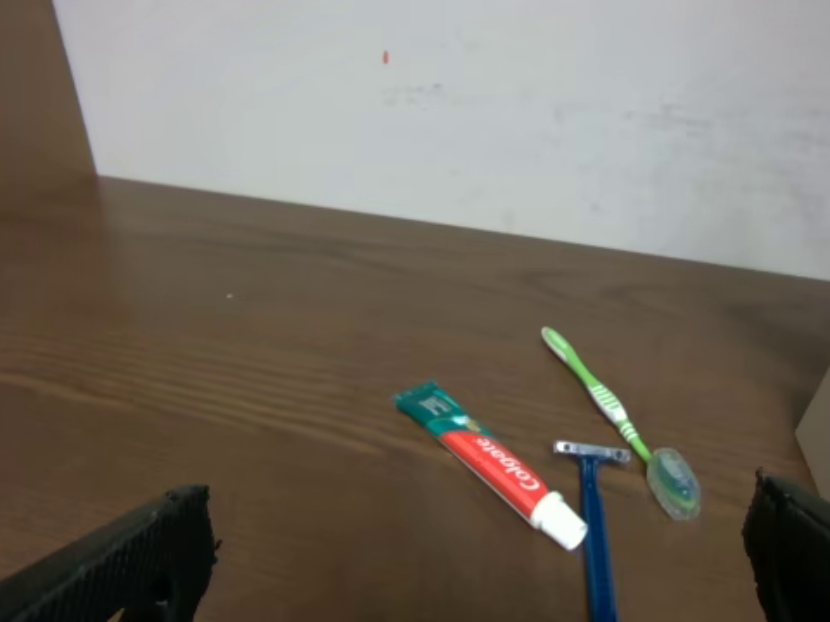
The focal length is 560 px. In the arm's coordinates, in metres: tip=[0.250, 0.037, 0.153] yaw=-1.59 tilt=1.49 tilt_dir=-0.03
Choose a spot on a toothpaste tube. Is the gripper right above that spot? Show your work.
Toothpaste tube: pixel (427, 405)
Spot straight below the gripper: below the picture
Error right in the picture ≈ -0.009 m
Error up in the picture ≈ 0.207 m
Picture right, in the arm's axes = (cos(yaw), sin(yaw)) = (cos(-1.59), sin(-1.59)) = (-0.019, -1.000)
Picture up, in the arm's axes = (-sin(yaw), cos(yaw)) = (1.000, -0.019)
Move = error right × picture right + error up × picture up = -0.009 × (-0.019, -1.000) + 0.207 × (1.000, -0.019) = (0.207, 0.005) m
Target = tip + move = (0.250, 0.037) + (0.207, 0.005) = (0.457, 0.042) m
Distance to move = √(0.207² + 0.005²) = 0.207 m
Lined up (within 0.02 m)? 0.207 ≥ 0.02, so no
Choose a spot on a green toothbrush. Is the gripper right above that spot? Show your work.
Green toothbrush: pixel (670, 476)
Spot straight below the gripper: below the picture
Error right in the picture ≈ 0.129 m
Error up in the picture ≈ 0.157 m
Picture right, in the arm's axes = (cos(yaw), sin(yaw)) = (cos(-1.59), sin(-1.59)) = (-0.019, -1.000)
Picture up, in the arm's axes = (-sin(yaw), cos(yaw)) = (1.000, -0.019)
Move = error right × picture right + error up × picture up = 0.129 × (-0.019, -1.000) + 0.157 × (1.000, -0.019) = (0.155, -0.132) m
Target = tip + move = (0.250, 0.037) + (0.155, -0.132) = (0.405, -0.095) m
Distance to move = √(0.155² + (-0.132)²) = 0.204 m
Lined up (within 0.02 m)? 0.204 ≥ 0.02, so no
